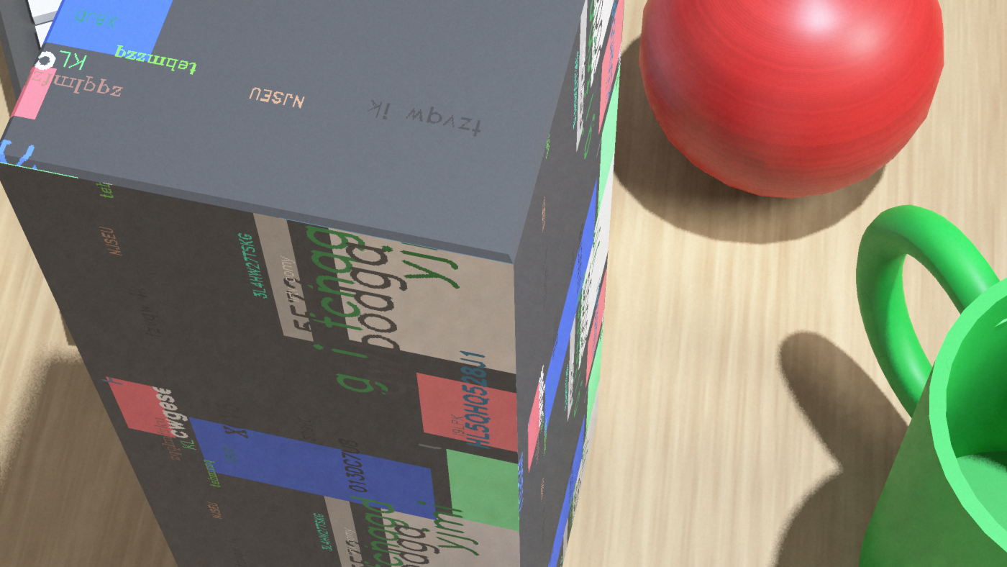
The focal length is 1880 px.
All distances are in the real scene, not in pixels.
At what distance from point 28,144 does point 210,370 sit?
0.052 meters

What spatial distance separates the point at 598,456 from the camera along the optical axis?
0.427 meters

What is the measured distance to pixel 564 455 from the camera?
0.359 metres

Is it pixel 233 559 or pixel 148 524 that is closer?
pixel 233 559

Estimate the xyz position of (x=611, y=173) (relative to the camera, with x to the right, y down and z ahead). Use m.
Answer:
(0.019, -0.020, 0.338)

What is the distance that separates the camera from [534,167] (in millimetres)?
231

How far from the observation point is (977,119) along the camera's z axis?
0.471 metres

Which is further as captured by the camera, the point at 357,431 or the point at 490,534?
the point at 490,534

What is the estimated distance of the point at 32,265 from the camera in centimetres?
45.4

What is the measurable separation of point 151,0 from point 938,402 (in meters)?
0.166

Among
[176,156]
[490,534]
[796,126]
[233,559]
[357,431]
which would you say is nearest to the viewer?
[176,156]

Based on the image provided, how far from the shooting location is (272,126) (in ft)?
0.768

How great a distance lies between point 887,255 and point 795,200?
0.241 ft

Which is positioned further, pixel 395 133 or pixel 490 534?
pixel 490 534

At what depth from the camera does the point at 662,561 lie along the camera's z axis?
0.414 m

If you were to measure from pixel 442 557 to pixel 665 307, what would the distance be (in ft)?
0.472

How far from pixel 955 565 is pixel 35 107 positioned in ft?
0.631

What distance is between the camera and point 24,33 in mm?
471

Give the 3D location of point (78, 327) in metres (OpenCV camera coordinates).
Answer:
(-0.061, 0.006, 0.270)

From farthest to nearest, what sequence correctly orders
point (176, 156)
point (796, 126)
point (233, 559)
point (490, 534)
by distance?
point (796, 126)
point (233, 559)
point (490, 534)
point (176, 156)

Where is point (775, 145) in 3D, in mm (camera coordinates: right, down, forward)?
(60, -31, 418)

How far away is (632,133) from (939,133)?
0.076 m

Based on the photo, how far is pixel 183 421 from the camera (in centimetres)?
29.2
